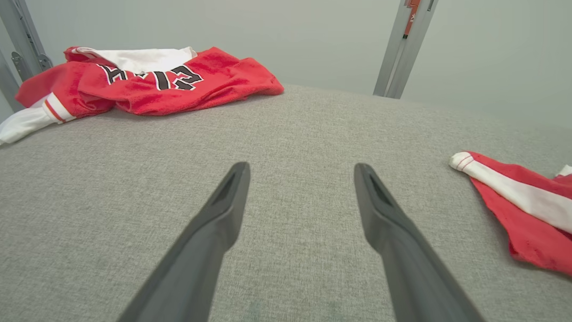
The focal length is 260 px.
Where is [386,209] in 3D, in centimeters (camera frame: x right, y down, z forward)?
(3.1, 1.5, 8.0)

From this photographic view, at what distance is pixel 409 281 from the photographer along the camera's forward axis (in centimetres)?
6.2

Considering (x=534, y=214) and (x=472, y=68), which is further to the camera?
(x=472, y=68)

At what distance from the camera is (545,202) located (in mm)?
200

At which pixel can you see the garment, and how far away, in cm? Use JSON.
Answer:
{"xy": [554, 224], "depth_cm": 19.3}

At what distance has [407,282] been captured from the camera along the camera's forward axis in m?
0.063

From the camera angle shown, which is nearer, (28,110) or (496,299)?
(496,299)

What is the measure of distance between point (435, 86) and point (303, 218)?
2.138 ft

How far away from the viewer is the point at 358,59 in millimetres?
663

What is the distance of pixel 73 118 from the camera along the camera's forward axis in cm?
29.1

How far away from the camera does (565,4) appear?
513mm

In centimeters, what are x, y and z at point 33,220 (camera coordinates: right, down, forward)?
(-18.5, 4.4, 18.7)

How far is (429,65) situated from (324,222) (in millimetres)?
625

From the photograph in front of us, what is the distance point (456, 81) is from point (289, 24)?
452 millimetres

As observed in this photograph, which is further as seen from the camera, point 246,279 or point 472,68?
point 472,68

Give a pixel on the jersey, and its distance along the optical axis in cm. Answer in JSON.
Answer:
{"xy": [166, 81], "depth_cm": 34.8}

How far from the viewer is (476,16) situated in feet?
1.834

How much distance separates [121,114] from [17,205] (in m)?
0.139

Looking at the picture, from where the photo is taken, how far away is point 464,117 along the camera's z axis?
1.230 ft
